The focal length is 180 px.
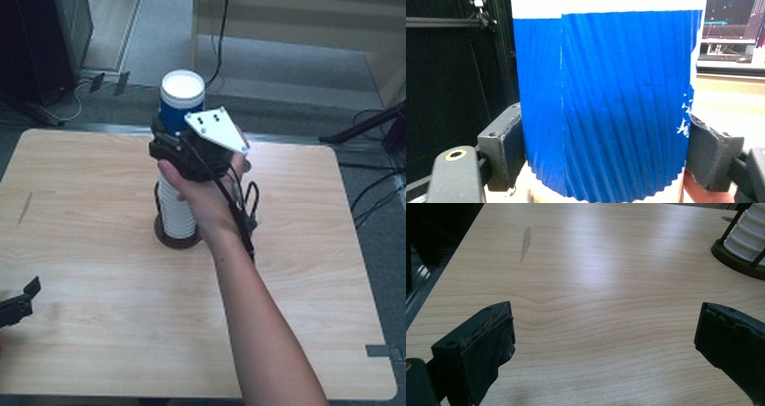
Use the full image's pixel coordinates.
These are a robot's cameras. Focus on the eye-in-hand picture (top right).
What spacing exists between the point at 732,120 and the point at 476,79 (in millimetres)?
1700

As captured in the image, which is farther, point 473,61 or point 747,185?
point 473,61

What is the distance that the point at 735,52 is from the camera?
4.614 ft

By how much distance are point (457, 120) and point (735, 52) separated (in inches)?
78.30

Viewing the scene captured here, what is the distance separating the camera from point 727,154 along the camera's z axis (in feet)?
0.211

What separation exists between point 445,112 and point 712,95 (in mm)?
1651

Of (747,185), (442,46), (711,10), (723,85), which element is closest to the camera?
(747,185)

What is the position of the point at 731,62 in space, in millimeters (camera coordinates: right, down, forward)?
(972, -260, 1211)

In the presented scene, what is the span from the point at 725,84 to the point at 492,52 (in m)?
1.536

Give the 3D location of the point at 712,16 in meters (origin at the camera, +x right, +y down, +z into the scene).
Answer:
(0.965, -0.640, 1.377)

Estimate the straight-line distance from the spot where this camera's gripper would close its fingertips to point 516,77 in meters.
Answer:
1.302

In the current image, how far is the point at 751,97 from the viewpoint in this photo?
1.169m

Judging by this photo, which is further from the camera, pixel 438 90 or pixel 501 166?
pixel 438 90

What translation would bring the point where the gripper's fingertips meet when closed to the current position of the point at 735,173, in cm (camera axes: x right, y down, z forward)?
(4.4, 1.9, -4.8)

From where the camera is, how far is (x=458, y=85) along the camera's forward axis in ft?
3.385

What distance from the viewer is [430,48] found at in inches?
34.95

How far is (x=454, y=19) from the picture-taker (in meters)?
0.944

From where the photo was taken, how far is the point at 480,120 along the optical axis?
119.2 centimetres

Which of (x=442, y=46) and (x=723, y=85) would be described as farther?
(x=723, y=85)

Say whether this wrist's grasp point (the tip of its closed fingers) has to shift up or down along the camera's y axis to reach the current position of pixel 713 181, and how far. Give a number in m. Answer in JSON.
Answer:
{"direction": "down", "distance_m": 0.023}

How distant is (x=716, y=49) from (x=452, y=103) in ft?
6.181

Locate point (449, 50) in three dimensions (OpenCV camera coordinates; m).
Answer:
(-0.717, -0.266, 0.967)

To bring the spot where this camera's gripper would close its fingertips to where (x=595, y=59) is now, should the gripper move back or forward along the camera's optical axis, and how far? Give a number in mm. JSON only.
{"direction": "back", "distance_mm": 64}

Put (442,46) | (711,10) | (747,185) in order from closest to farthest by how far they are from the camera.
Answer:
(747,185)
(442,46)
(711,10)

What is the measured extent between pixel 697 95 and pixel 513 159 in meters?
1.455

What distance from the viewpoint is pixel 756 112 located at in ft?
3.881

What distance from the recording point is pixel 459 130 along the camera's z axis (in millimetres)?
1072
